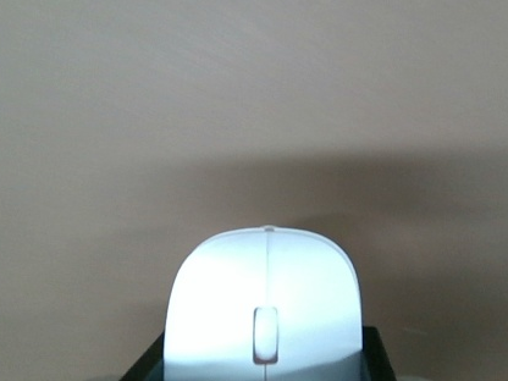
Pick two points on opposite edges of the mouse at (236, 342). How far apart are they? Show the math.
Real size: about 5.7 cm
Edge pixels: (164, 342), (362, 342)
Apparent size = 362 - 164 = 198 px
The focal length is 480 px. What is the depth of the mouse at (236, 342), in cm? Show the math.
Distance from the camera = focal length * real size / apparent size = 480 * 5.7 / 198 = 13.8 cm
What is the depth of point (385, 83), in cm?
19.4
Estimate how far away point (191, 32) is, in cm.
19.0
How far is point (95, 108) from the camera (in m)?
0.193
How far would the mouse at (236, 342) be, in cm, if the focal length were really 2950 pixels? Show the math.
Distance from the camera = focal length * real size / apparent size = 2950 * 5.7 / 198 = 84.9 cm
